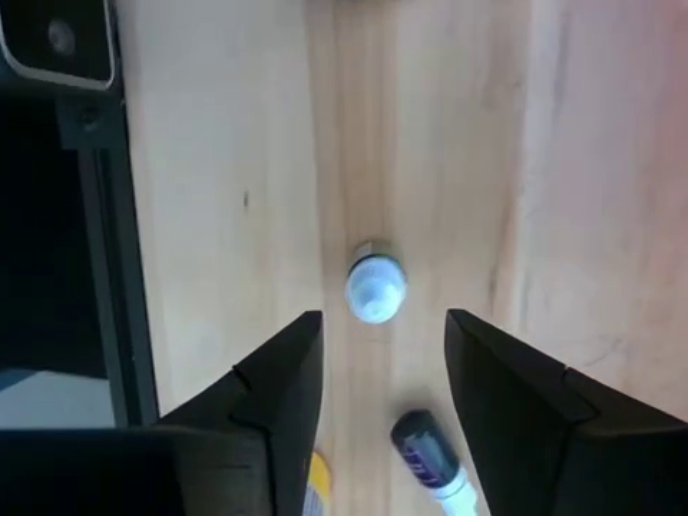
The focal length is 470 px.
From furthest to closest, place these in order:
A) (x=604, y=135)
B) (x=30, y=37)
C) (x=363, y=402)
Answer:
(x=363, y=402), (x=604, y=135), (x=30, y=37)

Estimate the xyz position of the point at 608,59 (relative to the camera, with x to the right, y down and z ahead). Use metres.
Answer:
(0.087, -0.065, 0.151)

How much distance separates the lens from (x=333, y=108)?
16.3 centimetres

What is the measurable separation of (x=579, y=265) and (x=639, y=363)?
0.046m

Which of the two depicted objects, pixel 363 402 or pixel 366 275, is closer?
pixel 366 275

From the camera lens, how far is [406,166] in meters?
0.165

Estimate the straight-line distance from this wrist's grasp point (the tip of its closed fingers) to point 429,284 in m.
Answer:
0.068

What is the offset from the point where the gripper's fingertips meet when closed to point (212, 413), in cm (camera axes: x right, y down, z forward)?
(-3.0, 0.3, -4.7)

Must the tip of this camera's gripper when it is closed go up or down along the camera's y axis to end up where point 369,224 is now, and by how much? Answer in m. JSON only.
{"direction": "up", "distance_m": 0.030}

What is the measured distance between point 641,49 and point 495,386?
13.5 centimetres

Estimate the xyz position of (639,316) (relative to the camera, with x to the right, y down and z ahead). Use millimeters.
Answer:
(109, 21, 169)

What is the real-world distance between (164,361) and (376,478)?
3.92 inches

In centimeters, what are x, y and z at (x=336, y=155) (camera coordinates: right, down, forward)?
(-0.3, -3.6, 16.6)

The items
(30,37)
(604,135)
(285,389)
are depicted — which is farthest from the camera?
(604,135)

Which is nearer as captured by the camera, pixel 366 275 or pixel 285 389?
pixel 285 389

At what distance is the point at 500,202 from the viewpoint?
0.540 ft

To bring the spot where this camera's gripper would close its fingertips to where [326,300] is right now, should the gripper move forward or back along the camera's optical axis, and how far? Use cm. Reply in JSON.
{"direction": "forward", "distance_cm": 7.0}

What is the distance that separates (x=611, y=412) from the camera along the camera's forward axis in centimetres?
6.1

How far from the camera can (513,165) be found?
0.162 meters

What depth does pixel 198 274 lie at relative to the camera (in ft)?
0.593

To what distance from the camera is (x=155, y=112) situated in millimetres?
168

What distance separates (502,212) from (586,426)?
11.7cm

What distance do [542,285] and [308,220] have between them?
8.9cm

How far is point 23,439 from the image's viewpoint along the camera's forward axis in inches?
1.41

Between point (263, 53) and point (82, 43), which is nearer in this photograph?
point (82, 43)

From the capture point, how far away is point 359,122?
0.534 feet

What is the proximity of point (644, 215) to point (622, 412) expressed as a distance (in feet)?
0.414
